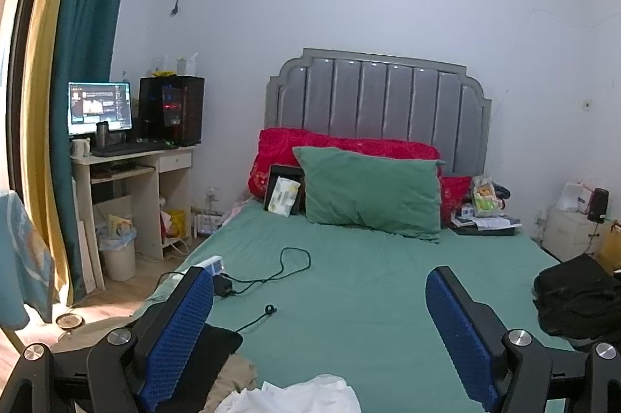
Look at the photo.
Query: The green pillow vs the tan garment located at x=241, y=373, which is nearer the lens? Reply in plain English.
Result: Going with the tan garment.
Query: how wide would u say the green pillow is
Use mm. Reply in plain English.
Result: Around 310 mm, I'd say.
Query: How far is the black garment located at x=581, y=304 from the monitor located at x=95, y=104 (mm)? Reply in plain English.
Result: It's about 2297 mm.
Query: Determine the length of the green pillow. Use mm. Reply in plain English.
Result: 607 mm or so.
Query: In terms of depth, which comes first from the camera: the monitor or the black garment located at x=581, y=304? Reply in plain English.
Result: The black garment, I think.
